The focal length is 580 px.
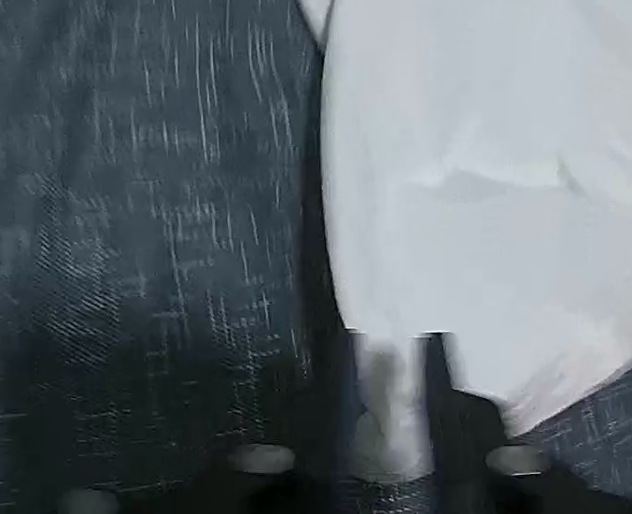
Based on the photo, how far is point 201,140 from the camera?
7.55 inches

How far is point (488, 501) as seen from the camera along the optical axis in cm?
7.9

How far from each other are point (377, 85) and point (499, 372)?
0.121 meters

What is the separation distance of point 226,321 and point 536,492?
12.4cm

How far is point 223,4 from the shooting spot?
205 millimetres

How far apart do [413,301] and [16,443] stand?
14.3 centimetres

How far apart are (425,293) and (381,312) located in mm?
21

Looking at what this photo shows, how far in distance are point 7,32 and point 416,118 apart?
16.0 cm

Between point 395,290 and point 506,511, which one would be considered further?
point 395,290

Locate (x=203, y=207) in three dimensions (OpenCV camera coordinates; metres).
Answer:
(-0.037, -0.016, 0.188)

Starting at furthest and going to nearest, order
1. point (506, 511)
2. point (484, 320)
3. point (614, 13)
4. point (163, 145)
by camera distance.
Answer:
1. point (614, 13)
2. point (484, 320)
3. point (163, 145)
4. point (506, 511)

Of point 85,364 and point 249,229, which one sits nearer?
point 85,364

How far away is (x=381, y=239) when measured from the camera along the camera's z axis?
0.208 m

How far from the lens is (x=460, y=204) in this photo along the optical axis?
226mm

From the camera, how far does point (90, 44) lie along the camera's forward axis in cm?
18.0

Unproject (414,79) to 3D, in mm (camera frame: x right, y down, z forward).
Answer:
(40, -72, 226)

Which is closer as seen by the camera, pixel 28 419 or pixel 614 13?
pixel 28 419

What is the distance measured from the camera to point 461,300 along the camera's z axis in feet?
0.703

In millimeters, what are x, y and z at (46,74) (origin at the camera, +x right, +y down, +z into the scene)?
(-92, -58, 173)

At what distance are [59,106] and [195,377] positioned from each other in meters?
0.098

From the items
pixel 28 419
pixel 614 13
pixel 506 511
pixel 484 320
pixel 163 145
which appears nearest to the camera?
pixel 506 511

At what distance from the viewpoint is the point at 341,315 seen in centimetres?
19.7

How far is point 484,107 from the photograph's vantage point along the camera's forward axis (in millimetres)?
240
